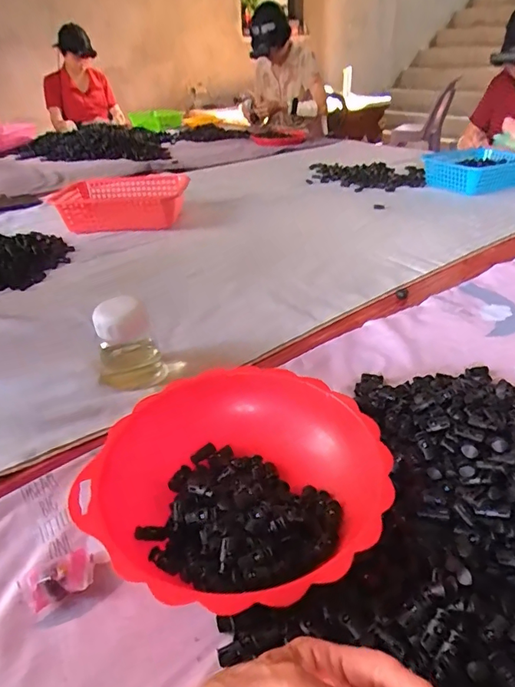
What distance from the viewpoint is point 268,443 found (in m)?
0.46

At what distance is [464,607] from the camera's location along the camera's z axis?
306mm

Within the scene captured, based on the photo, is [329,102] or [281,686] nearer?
[281,686]

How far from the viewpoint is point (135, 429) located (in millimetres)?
433

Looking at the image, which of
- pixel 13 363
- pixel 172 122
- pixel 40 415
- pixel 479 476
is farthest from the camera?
pixel 172 122

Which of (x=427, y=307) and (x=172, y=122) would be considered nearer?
(x=427, y=307)

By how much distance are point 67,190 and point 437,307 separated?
2.959 feet

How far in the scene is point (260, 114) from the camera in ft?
7.45

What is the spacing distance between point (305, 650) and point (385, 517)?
150 millimetres

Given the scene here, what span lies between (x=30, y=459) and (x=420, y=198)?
1.12 metres

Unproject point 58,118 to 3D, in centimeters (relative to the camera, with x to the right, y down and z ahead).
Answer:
(-88.0, -99.2, 203.1)

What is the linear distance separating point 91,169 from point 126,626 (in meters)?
1.63

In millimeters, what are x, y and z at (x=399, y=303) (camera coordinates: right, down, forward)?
(232, -65, 755)

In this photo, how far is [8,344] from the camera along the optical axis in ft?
2.23

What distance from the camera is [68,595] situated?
1.213 ft

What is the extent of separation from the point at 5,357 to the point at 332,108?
2.20m

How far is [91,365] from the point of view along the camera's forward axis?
1.962 feet

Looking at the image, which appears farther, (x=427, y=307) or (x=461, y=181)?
(x=461, y=181)

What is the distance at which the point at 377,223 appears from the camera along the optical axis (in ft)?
3.30

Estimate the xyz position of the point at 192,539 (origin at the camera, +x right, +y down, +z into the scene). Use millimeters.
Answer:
(-52, 159, 372)

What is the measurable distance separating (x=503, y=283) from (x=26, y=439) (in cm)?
74.3

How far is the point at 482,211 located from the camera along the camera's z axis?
1155 millimetres

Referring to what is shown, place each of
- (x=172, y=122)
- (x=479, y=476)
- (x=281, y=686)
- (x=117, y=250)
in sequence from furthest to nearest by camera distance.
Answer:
(x=172, y=122)
(x=117, y=250)
(x=479, y=476)
(x=281, y=686)
